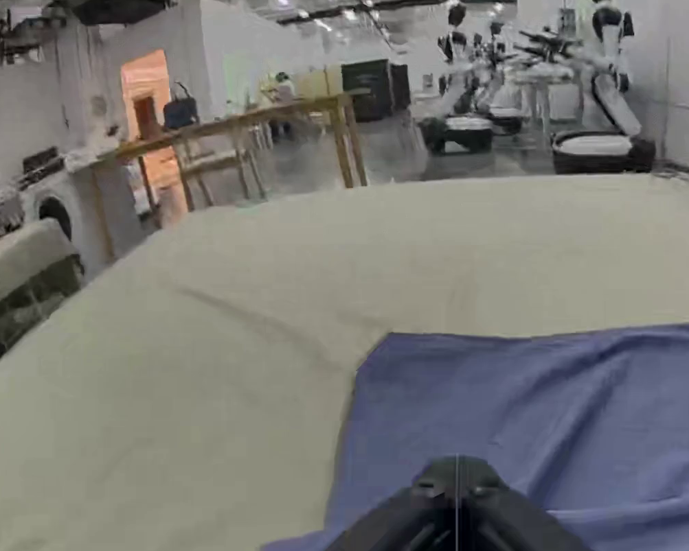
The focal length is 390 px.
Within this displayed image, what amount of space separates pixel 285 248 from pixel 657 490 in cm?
70.0

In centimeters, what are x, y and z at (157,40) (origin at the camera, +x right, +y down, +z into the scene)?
(-367.0, -414.8, 594.4)

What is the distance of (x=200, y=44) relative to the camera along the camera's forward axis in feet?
19.285

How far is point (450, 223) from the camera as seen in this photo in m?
0.718

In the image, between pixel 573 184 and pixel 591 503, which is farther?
pixel 573 184

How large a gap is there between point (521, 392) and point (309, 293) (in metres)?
0.346

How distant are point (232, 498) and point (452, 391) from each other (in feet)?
0.685

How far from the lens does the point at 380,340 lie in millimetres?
426

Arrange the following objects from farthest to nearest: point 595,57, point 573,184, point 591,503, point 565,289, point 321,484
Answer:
1. point 595,57
2. point 573,184
3. point 565,289
4. point 321,484
5. point 591,503

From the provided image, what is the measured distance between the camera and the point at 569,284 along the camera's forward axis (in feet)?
1.467

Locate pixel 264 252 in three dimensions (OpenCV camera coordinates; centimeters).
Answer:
(-15.8, -4.4, 76.3)

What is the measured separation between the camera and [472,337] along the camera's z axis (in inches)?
15.15

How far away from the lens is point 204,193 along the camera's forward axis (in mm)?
3472

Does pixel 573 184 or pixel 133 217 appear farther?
pixel 133 217

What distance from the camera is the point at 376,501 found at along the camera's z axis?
242 mm

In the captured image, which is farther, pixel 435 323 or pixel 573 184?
pixel 573 184

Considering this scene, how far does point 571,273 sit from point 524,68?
4.413 m

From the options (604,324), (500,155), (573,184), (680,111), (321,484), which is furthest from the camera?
(500,155)

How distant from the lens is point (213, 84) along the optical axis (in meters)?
6.325

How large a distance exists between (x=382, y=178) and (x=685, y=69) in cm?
274.3

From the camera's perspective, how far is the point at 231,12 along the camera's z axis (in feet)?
21.052

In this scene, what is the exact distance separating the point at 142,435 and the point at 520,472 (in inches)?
14.34

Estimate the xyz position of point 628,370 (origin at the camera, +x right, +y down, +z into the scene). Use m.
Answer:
(0.253, 0.088, 0.279)
